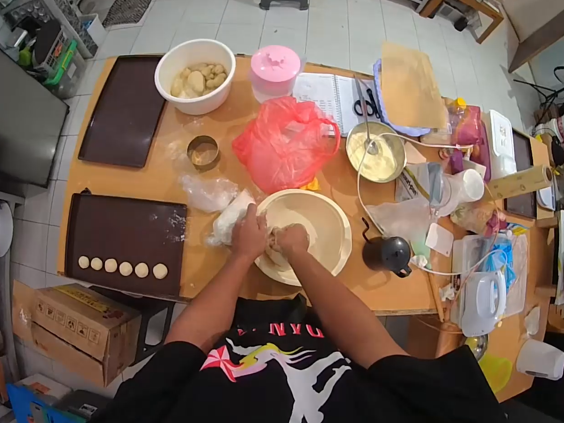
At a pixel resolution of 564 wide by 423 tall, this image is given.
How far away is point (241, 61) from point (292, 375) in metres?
0.81

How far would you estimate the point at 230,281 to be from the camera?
48.4cm

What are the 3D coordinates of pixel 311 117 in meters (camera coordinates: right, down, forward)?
(0.079, -0.250, 0.714)

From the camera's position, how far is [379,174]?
2.351 ft

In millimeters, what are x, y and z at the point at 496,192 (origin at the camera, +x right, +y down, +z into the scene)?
(665, -65, 678)

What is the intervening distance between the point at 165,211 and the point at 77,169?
33.0 cm

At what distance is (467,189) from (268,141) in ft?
1.78

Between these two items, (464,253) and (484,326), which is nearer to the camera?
(484,326)

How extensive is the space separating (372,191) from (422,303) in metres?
0.36

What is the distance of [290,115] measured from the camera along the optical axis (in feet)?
2.17

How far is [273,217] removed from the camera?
2.305ft

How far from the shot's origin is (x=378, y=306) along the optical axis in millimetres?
725

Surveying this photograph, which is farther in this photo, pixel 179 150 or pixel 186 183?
pixel 179 150

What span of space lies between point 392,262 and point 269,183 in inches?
13.60

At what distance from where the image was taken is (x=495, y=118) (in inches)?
28.93

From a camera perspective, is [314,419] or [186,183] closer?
[314,419]

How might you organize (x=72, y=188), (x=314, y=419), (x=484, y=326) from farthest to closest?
(x=72, y=188) > (x=484, y=326) > (x=314, y=419)

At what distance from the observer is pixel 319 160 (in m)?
0.68

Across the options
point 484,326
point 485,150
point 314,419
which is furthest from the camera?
point 485,150

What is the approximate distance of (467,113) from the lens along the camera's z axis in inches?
27.17

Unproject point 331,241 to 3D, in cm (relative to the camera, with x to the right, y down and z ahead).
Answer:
(12.1, 7.2, 67.5)

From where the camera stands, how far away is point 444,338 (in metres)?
0.70

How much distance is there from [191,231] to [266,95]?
0.42 metres
